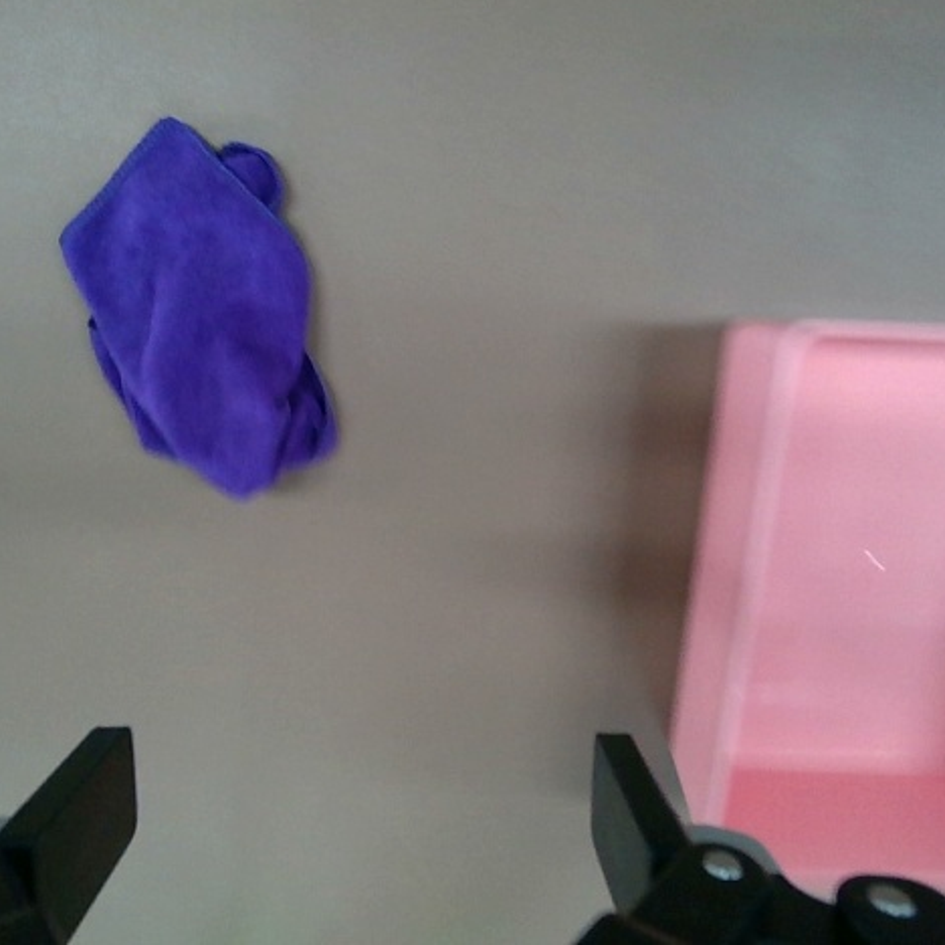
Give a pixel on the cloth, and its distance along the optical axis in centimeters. (200, 362), 44 cm
